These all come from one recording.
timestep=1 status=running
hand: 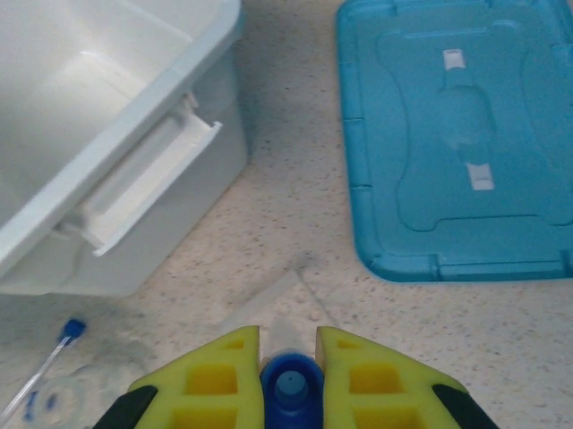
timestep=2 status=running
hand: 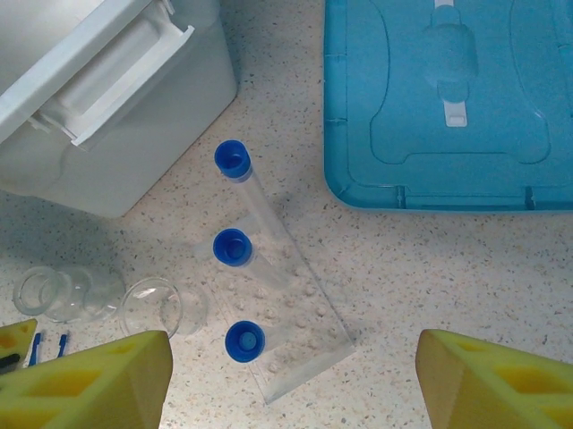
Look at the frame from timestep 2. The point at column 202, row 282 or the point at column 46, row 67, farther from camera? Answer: The point at column 202, row 282.
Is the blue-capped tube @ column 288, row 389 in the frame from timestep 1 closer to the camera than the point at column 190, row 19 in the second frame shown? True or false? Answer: True.
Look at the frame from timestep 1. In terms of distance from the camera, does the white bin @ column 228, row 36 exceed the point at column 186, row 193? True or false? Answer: False.
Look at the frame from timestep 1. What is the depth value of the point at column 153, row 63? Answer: 34.1 cm.
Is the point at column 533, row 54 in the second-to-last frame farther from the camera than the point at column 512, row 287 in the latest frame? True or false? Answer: True.
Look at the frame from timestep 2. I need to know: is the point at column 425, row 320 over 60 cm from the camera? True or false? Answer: False.
